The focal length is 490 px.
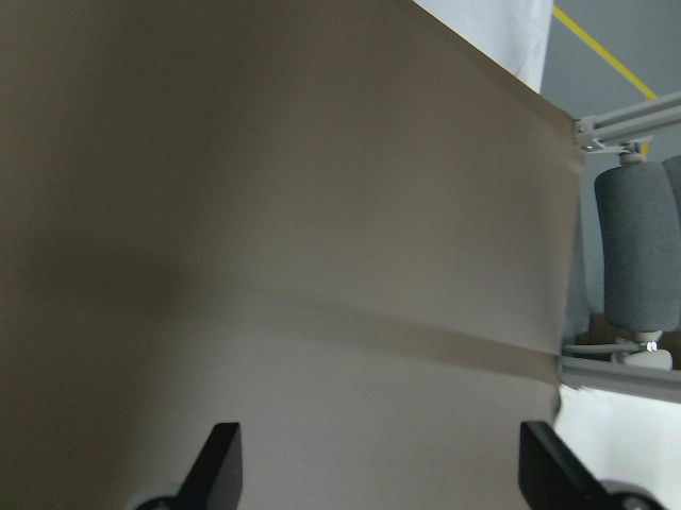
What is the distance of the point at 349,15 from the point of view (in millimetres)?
423

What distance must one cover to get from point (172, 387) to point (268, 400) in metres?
0.073

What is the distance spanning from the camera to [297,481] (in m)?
0.379

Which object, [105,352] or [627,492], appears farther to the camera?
[105,352]

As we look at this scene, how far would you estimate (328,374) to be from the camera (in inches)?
15.87

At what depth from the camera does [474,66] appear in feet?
1.647

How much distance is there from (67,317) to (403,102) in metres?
0.326

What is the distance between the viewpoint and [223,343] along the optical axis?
361 millimetres

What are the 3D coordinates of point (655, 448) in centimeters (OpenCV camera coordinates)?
(41.9, 26.2, 65.3)

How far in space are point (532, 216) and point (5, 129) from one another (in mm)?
478

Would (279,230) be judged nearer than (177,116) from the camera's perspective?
No

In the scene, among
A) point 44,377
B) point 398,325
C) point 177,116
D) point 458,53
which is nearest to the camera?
point 44,377

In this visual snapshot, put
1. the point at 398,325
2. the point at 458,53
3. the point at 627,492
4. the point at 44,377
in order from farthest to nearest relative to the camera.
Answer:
the point at 458,53, the point at 398,325, the point at 44,377, the point at 627,492

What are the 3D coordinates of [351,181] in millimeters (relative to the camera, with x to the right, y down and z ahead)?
(8, -62, 424)

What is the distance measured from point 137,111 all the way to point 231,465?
0.914 ft

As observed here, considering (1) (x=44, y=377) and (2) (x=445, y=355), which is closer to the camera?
(1) (x=44, y=377)

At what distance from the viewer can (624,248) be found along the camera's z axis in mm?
1024

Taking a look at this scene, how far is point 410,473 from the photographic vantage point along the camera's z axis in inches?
17.09

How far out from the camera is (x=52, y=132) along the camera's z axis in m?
0.306

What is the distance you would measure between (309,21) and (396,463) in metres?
0.382

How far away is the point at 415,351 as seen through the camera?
0.449m

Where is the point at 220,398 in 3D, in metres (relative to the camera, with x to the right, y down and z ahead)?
(-0.088, 0.106, 0.357)

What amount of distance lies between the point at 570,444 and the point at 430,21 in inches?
19.02
